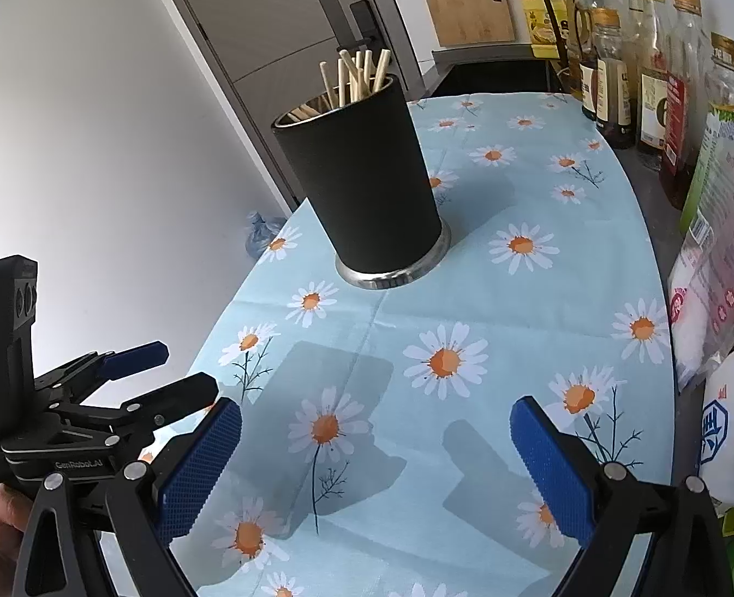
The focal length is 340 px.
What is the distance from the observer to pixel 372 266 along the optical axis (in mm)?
301

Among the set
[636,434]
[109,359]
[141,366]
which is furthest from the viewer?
[141,366]

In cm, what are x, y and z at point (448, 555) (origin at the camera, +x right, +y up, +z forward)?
(4.7, -14.7, 14.7)

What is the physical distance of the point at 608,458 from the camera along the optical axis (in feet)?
0.480

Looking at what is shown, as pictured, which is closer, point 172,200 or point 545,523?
point 545,523

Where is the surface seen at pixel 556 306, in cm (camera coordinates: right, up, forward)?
(14.6, -0.5, 22.9)

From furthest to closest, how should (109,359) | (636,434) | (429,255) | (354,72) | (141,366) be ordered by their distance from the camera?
(429,255) → (354,72) → (141,366) → (109,359) → (636,434)

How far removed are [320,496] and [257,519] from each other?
0.056 m

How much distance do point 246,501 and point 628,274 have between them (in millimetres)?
353

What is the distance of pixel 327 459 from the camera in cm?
21.5

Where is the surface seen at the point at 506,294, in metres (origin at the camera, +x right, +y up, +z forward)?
(0.112, 0.004, 0.254)

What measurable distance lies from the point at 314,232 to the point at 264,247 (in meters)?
1.236

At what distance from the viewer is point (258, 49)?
110.0 cm

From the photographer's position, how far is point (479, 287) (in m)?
0.268

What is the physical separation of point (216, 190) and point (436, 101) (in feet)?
3.975

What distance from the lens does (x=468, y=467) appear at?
18.1 cm

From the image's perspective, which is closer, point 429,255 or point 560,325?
point 560,325

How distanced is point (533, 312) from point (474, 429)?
10.1 centimetres

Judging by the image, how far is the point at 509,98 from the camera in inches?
21.01

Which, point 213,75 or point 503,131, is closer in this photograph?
point 503,131

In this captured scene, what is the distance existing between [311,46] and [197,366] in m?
1.298

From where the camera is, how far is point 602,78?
0.921ft

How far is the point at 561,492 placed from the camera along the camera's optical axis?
0.201ft
